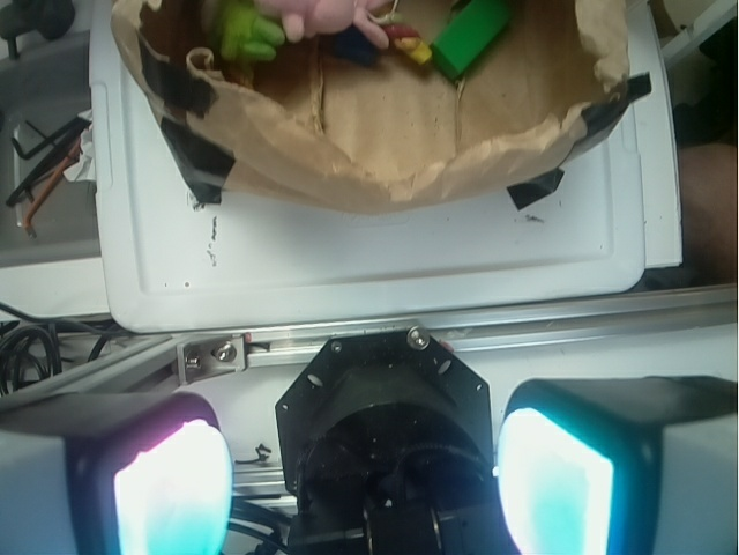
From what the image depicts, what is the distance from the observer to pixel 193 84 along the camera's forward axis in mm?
151

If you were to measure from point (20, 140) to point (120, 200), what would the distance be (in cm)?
28.0

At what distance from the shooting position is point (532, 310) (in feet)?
0.920

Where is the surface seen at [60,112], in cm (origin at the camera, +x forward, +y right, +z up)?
(40.5, -33.2, 19.4)

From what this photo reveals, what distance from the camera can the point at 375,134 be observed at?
0.280m

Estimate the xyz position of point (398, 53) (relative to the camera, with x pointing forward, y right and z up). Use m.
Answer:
(0.276, 0.036, 0.170)

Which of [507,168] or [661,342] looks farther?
[661,342]

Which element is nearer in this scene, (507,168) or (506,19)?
(507,168)

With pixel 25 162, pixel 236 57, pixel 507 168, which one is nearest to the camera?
pixel 507 168

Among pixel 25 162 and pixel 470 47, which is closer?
pixel 470 47

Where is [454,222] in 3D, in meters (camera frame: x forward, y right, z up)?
(0.279, 0.076, 0.044)

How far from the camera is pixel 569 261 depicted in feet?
0.901

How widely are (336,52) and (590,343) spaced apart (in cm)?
29.0

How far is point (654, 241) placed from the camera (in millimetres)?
273

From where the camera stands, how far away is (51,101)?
15.81 inches

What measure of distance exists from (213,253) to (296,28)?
164 millimetres

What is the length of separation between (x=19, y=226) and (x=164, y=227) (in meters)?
0.265

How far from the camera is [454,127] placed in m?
0.280

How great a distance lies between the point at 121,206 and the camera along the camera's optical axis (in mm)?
288

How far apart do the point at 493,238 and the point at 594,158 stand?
0.097 m

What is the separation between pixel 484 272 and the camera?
0.914 feet

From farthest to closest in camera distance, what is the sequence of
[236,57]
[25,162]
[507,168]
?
[25,162] > [236,57] > [507,168]

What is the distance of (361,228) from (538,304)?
143 millimetres
